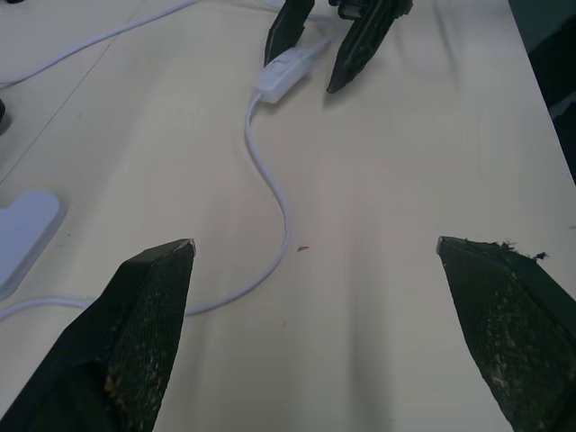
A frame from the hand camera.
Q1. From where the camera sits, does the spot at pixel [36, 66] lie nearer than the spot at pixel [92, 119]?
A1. no

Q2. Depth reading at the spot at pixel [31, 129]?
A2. Depth: 29.8 centimetres.

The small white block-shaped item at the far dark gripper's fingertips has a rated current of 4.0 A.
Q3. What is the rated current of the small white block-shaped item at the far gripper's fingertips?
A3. 4.0 A

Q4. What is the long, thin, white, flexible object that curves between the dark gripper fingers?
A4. Cord

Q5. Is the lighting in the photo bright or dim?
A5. Dim

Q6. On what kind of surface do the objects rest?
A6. A pale, flat tabletop

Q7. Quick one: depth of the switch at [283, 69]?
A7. Depth: 27.1 centimetres.

